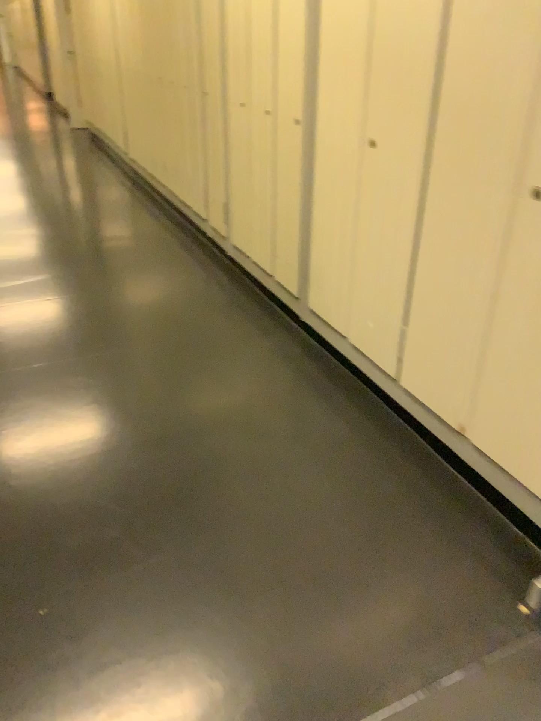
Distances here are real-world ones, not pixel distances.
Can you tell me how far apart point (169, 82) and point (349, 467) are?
306 cm

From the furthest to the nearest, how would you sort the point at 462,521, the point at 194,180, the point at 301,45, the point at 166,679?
the point at 194,180 > the point at 301,45 > the point at 462,521 > the point at 166,679

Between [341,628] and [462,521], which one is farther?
[462,521]

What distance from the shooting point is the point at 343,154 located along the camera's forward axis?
2195 millimetres

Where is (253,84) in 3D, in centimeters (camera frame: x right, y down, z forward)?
(-7, -125, 279)

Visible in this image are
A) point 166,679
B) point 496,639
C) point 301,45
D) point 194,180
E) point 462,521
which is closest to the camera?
point 166,679

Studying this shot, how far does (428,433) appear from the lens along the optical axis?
208cm

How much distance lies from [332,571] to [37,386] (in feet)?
4.87

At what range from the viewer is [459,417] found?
74.1 inches

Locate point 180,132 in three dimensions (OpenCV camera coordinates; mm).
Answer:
(-589, -1458, 3955)

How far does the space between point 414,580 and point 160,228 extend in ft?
11.0

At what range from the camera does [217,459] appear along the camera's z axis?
82.4 inches

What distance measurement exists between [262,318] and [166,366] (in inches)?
25.8

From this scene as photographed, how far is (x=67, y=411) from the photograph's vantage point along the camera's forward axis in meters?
2.33

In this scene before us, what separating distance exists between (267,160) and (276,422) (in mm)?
1284

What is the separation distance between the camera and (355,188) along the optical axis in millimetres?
2168

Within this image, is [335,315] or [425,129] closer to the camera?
[425,129]

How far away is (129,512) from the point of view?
185cm

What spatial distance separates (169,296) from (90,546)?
5.99 ft

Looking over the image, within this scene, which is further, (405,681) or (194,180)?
(194,180)

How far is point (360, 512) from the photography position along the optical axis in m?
1.87

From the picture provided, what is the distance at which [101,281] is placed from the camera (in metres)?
3.49

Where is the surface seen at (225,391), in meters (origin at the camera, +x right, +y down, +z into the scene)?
(-0.18, 0.16, 2.48)
